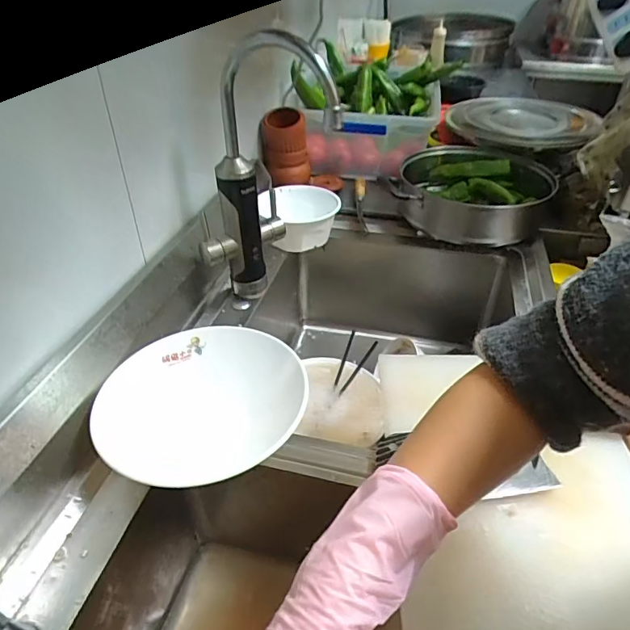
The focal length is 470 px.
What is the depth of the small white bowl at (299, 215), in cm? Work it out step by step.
Opposite edges: (257, 204), (341, 204)
True size: about 16.4 cm
Size in pixels = 341 - 257 = 84 px
Distance = focal length * true size / size in pixels = 470 * 16.4 / 84 = 91.8 cm
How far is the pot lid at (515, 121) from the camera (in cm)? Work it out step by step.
Opposite edges: (446, 114), (598, 132)
True size: about 38.7 cm
Size in pixels = sqrt((598 - 446)^2 + (132 - 114)^2) = 153 px
Distance = focal length * true size / size in pixels = 470 * 38.7 / 153 = 118.9 cm
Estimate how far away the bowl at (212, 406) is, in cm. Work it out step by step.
Opposite edges: (90, 408), (306, 408)
True size: about 23.8 cm
Size in pixels = 306 - 90 = 216 px
Distance = focal length * true size / size in pixels = 470 * 23.8 / 216 = 51.8 cm
